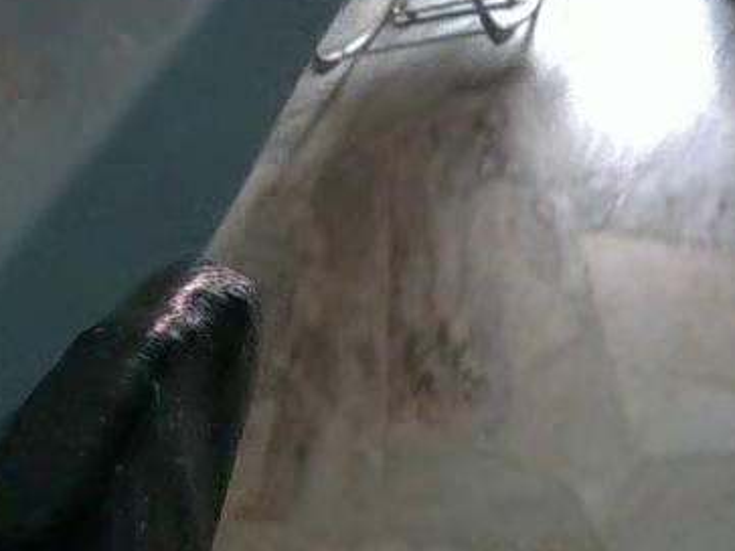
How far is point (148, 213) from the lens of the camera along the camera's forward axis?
0.743 feet

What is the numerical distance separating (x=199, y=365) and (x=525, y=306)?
3.249 ft

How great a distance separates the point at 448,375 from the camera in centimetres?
102.0

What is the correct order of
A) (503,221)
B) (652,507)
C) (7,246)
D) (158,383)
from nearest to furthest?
(158,383), (7,246), (652,507), (503,221)

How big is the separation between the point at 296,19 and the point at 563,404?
0.715 metres

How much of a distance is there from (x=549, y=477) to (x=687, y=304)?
0.870 ft

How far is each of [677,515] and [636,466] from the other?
0.220 ft

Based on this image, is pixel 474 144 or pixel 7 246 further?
pixel 474 144

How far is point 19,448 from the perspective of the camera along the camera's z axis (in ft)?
0.218

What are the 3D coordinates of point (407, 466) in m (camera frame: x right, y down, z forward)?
(0.048, 0.219, 0.952)

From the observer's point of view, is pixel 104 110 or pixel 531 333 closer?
pixel 104 110

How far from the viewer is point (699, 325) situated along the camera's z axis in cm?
90.8

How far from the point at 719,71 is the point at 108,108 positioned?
1.205 meters

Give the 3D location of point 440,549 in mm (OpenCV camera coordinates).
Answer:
(77, 286, 863)

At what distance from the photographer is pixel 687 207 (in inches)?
41.28

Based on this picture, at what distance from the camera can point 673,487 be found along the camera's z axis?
2.616 ft

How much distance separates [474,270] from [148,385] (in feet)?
3.542

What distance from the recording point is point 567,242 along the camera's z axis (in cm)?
109.9

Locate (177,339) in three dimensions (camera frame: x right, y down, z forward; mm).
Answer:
(-18, 6, 81)

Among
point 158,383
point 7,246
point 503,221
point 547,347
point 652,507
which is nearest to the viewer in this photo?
point 158,383

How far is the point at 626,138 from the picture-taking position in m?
1.205

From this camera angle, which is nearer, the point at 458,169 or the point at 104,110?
the point at 104,110

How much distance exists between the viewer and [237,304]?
98 mm
